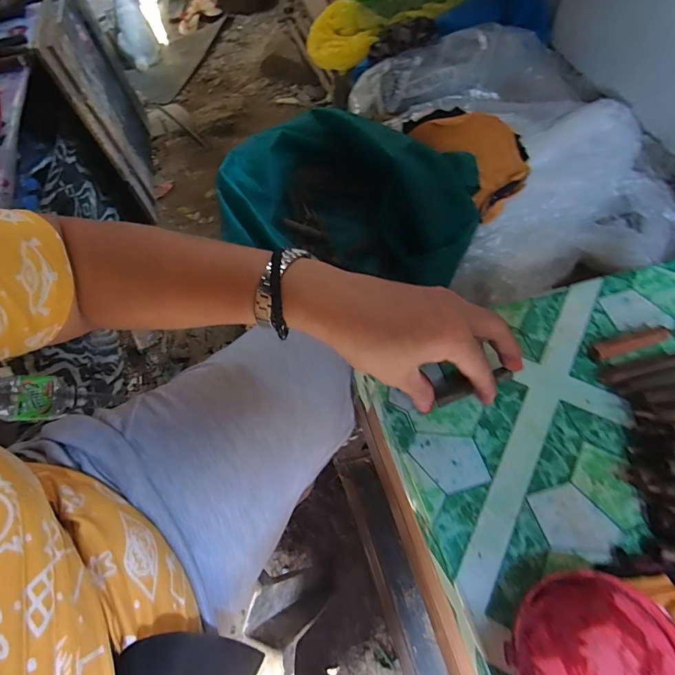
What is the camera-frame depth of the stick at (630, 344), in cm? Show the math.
Edge pixels: (589, 354), (669, 330)
True size parallel to the image plane ≈ 6.7 cm
Size in the image = √((669 - 589)² + (354 - 330)²) = 84 px
Focal length ≈ 410 px
Distance from the camera = focal length × true size / size in the image = 410 × 6.7 / 84 = 32.7 cm
